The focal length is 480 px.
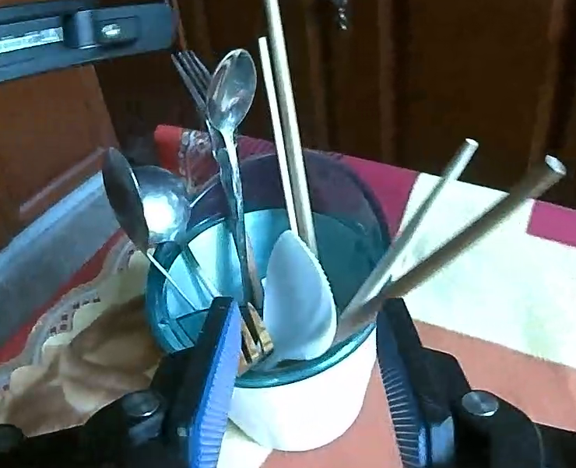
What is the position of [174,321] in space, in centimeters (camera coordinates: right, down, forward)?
(-5.5, 4.3, 22.8)

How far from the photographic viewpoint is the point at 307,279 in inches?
7.42

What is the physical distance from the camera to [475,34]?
1.997 ft

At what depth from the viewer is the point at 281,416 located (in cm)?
22.3

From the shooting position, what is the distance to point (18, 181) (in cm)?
112.8

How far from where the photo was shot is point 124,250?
1.435 ft

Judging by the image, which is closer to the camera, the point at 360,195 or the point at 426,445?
the point at 426,445

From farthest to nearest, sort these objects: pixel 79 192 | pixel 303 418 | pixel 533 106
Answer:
pixel 79 192 → pixel 533 106 → pixel 303 418

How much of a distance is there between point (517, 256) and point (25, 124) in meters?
1.18

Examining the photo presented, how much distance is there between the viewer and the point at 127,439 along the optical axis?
7.6 centimetres

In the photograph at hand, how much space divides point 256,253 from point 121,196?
0.10 meters

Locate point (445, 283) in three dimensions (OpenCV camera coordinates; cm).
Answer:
(11.4, 3.7, 33.6)

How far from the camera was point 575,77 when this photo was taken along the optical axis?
21.94 inches

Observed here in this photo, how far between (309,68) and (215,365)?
78.7 centimetres

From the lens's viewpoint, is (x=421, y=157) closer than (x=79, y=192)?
Yes

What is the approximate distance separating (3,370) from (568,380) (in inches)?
17.06

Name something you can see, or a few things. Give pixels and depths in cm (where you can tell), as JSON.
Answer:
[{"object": "utensil holder", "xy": [296, 386], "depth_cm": 19.5}, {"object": "fork", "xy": [190, 74]}, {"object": "teaspoon", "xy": [234, 90]}, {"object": "white ceramic spoon", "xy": [296, 293], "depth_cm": 19.7}, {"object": "table run dark wooden cabinets", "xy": [491, 44], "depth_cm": 60.4}]

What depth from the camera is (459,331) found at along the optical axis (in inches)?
12.56
